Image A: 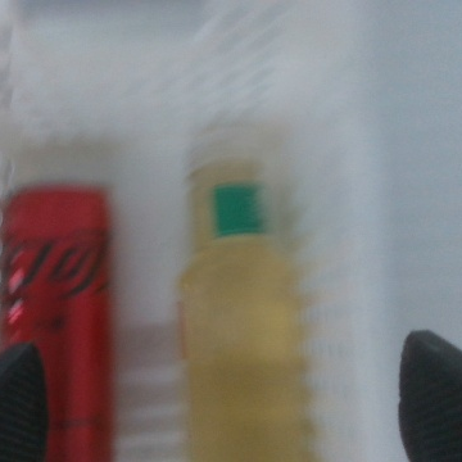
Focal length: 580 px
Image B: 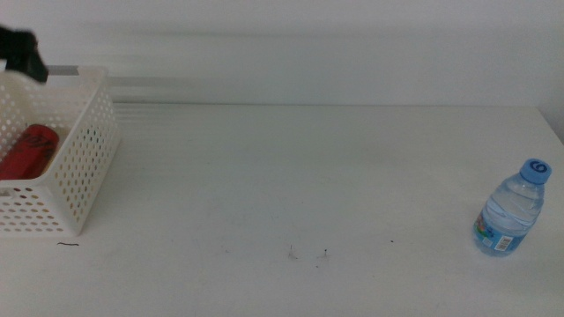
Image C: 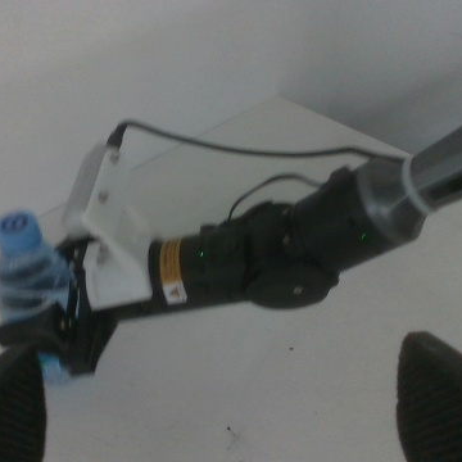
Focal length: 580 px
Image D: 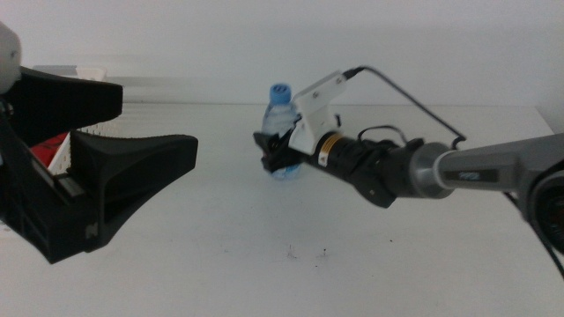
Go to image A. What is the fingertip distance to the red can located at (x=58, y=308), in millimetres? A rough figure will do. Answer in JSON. {"result_mm": 157}
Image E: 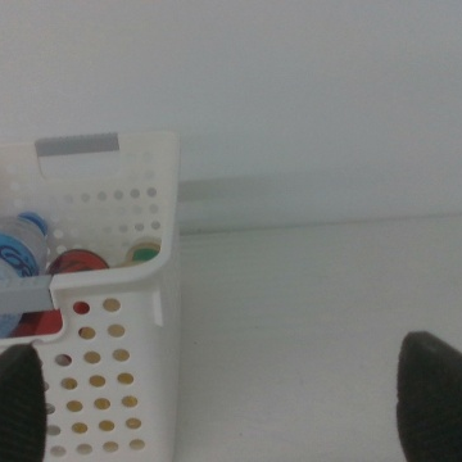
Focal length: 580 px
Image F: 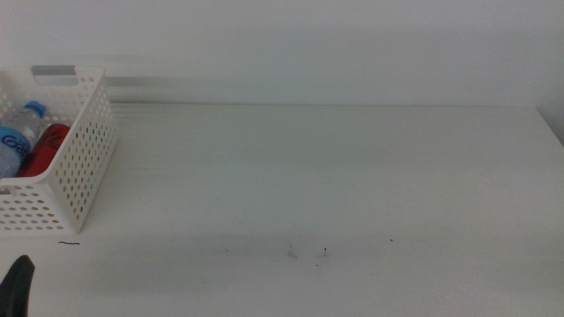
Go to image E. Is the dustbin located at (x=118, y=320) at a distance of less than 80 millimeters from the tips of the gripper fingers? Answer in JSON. {"result": false}
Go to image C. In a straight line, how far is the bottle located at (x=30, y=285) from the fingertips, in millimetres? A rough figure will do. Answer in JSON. {"result_mm": 334}
